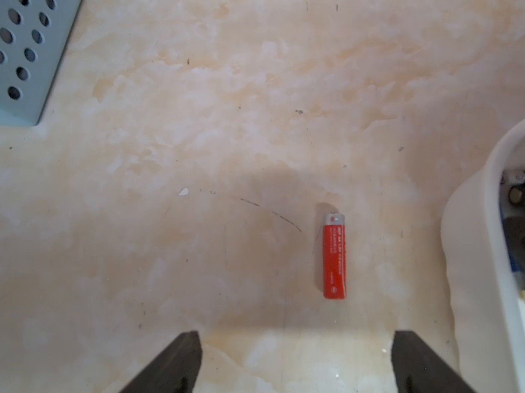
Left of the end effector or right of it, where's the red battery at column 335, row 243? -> right
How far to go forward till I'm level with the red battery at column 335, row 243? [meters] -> roughly 0.07 m
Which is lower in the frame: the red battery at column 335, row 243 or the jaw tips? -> the jaw tips
